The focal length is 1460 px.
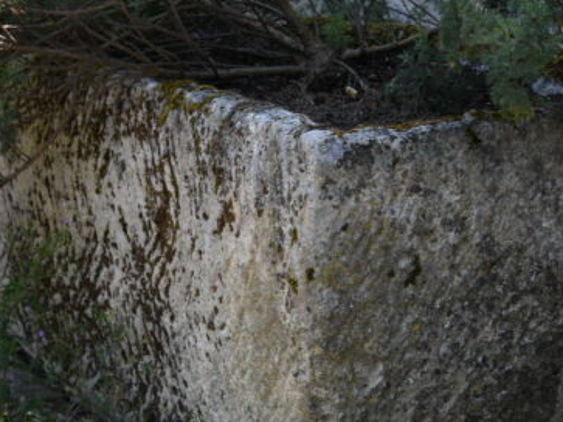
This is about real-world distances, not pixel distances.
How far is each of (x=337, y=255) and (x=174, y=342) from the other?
61 cm

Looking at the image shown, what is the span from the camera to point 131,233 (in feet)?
10.4

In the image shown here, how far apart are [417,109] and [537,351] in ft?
1.74

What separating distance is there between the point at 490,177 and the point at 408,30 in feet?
2.63

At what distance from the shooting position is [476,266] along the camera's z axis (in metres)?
2.64

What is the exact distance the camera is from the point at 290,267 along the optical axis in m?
2.57

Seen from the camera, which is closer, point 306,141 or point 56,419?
point 306,141

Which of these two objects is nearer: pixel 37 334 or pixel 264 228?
pixel 264 228

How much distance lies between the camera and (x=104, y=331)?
3.32 metres

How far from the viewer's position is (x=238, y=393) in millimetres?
2776

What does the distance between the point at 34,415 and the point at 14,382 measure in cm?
42

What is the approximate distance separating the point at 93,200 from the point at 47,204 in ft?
0.85

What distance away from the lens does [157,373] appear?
3.11m

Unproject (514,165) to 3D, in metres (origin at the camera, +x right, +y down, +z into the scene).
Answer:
(0.42, -0.08, 2.64)

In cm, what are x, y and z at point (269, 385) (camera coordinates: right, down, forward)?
(-2, 32, 267)

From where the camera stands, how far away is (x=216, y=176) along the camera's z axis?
2.81 m

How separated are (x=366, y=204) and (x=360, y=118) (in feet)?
1.28

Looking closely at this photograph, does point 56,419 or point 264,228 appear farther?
point 56,419

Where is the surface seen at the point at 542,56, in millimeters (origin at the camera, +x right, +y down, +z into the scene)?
(434, -258, 2414)

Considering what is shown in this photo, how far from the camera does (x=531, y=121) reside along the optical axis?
264 centimetres

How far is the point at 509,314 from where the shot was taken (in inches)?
106
